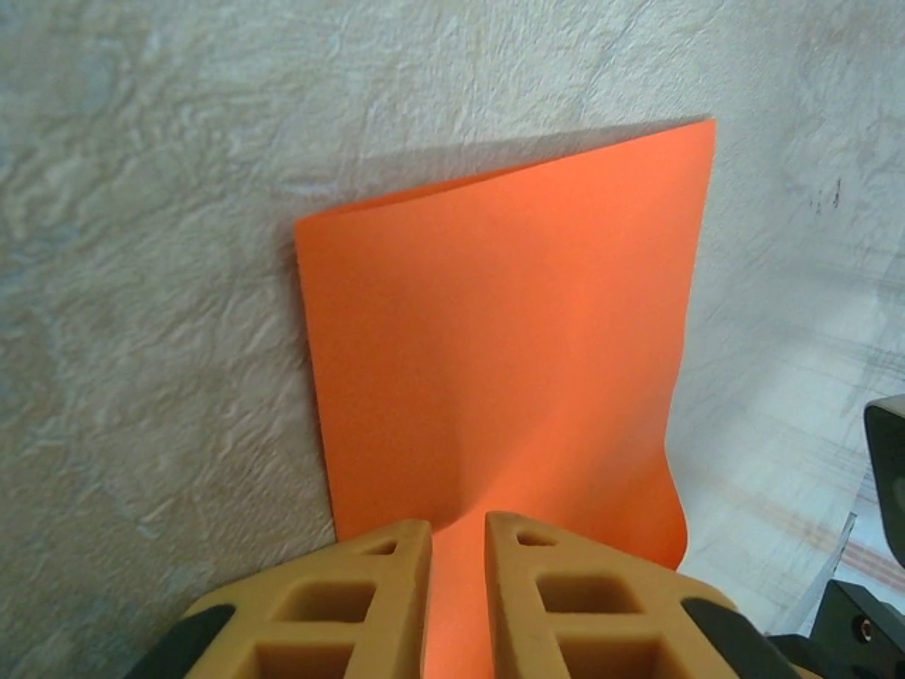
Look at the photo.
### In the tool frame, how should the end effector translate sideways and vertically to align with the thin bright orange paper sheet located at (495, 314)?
right 0.7 cm, up 3.7 cm

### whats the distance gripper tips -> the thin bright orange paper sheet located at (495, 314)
about 3.9 cm

